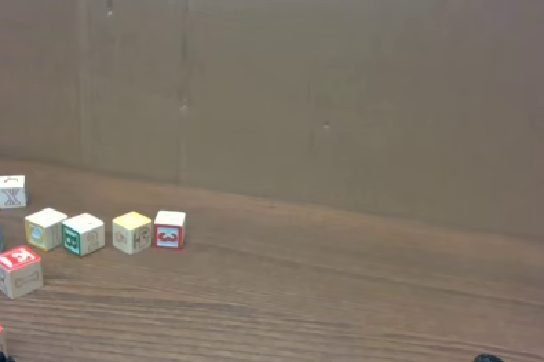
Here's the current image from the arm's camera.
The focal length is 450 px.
[request] Turn this picture through a full turn: is the yellow-faced cube at [131, 226] then on the left or right of it?
[reply] left
[request] If I add a logo on one half, which half keeps it off the yellow-faced cube at [131, 226], right or left?
[reply] right
